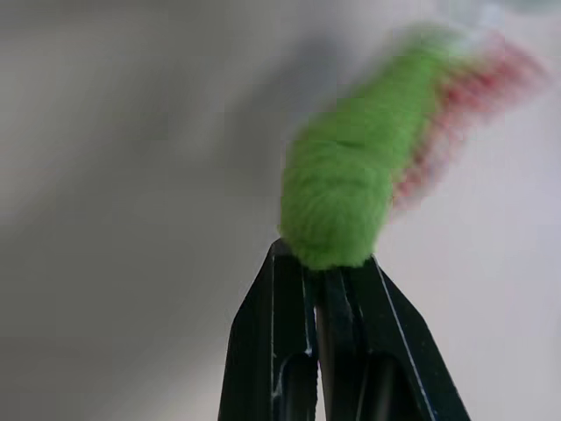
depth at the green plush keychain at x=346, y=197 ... 67 millimeters
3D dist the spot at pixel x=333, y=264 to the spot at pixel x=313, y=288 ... 6 millimeters
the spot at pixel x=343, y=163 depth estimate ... 70 millimeters
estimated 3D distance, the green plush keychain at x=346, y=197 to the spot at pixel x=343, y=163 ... 7 millimeters
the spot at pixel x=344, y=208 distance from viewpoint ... 66 millimeters
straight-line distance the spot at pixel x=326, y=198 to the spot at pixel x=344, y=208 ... 4 millimeters
